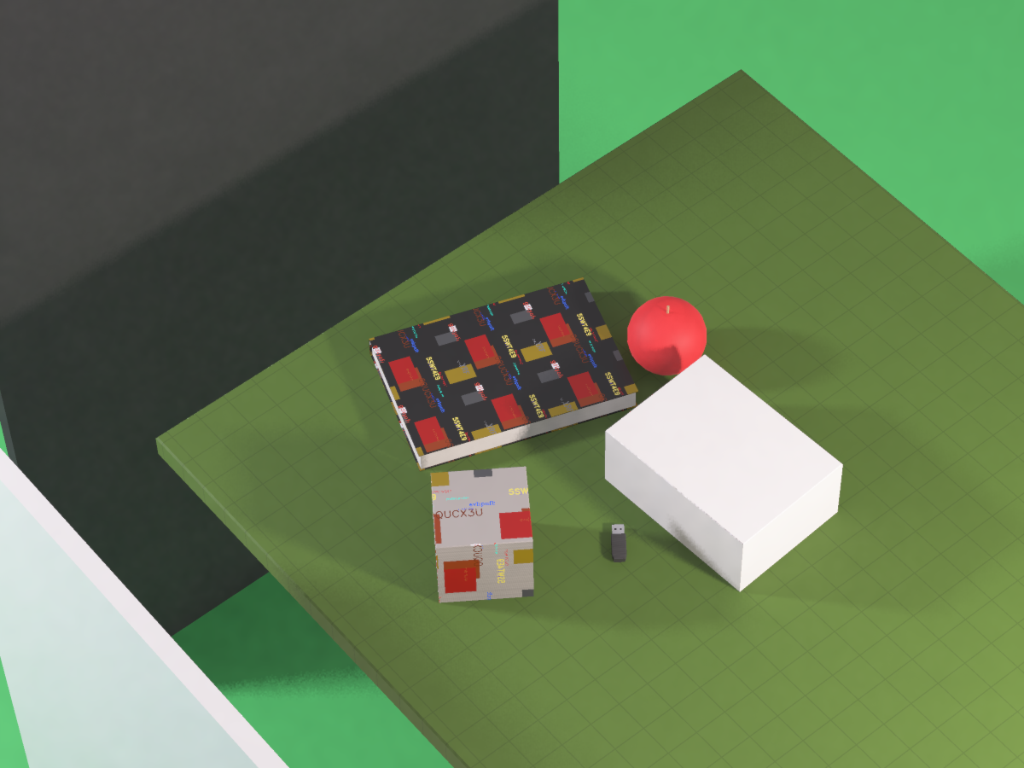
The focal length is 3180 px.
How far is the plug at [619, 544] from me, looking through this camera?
3.10 m
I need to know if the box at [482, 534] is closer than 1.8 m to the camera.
nope
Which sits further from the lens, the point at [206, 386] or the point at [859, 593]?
the point at [206, 386]
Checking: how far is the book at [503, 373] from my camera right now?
3.20 m
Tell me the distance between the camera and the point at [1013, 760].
2.95 m
